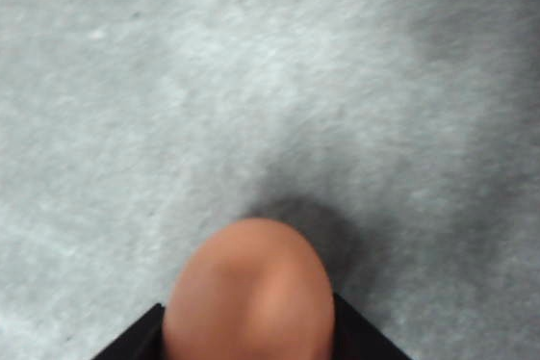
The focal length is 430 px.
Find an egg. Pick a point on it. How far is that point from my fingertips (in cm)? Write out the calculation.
Where the fingertips would meet: pixel (247, 312), depth ≈ 12.3 cm
Egg: pixel (248, 324), depth ≈ 8.8 cm
Ahead = object depth - fingertip depth = 8.8 - 12.3 = -3.5 cm
Right of the fingertips ≈ 0.0 cm
Down from the fingertips ≈ -0.6 cm
Straight-line distance = sqrt(ahead^2 + right^2 + down^2) = sqrt((-3.5)^2 + 0.0^2 + (-0.6)^2) = 3.6 cm
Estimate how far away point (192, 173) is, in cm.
13.8
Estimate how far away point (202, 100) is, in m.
0.137
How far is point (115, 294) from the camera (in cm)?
14.5
